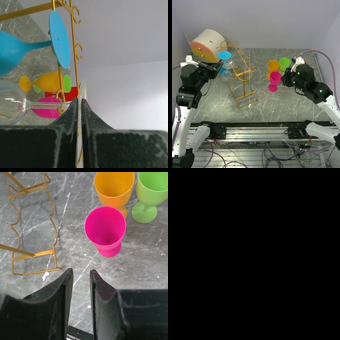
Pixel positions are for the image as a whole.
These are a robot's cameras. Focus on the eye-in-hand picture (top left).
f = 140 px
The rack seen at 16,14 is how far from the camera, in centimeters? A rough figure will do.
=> 25 cm.
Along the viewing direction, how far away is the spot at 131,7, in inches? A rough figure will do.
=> 23 in.
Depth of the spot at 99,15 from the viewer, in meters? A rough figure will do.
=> 0.62 m.
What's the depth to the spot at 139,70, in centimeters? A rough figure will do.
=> 94 cm.
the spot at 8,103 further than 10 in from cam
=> No.
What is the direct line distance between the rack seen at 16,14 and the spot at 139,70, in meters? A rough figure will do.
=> 0.85 m.
